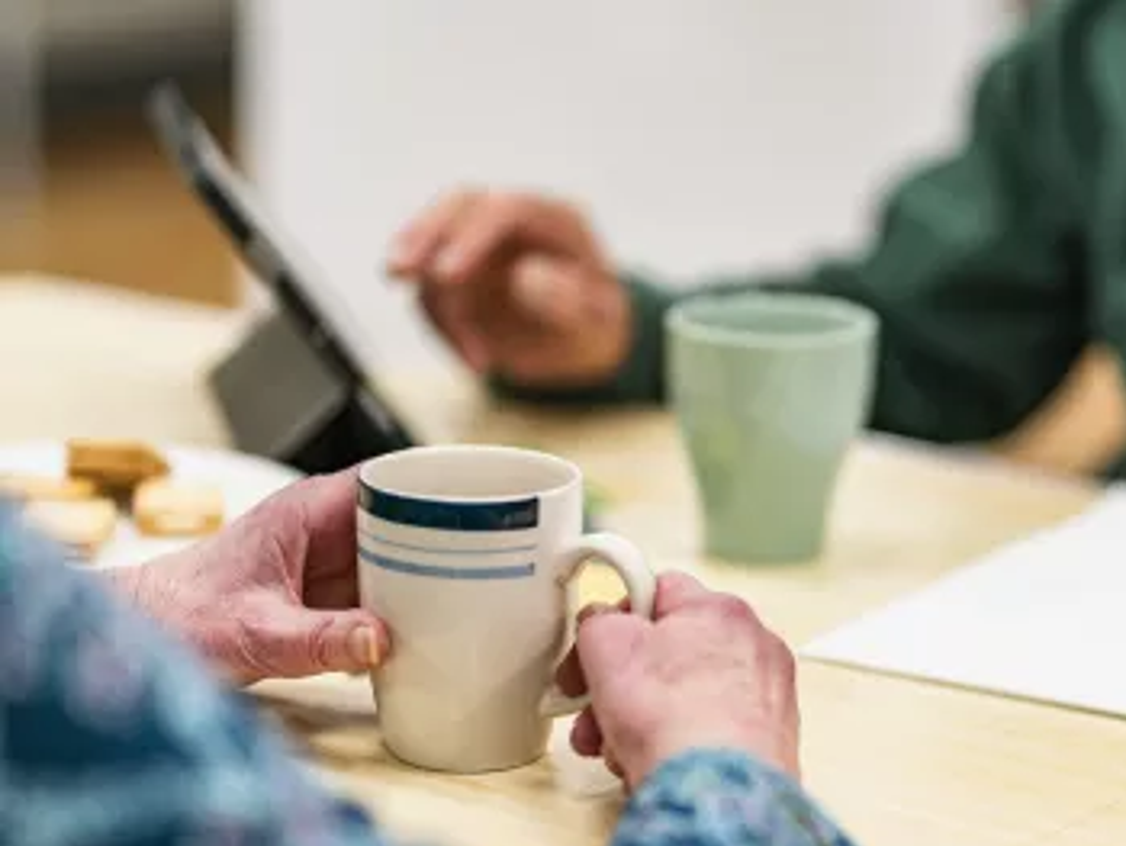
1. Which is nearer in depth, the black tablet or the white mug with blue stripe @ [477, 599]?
The white mug with blue stripe.
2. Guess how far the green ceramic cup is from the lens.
1417 millimetres.
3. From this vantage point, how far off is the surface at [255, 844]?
936 millimetres.
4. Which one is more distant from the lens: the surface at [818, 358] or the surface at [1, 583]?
The surface at [818, 358].
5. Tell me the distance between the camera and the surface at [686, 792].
1068 millimetres.
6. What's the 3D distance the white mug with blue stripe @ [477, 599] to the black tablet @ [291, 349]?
397 millimetres.
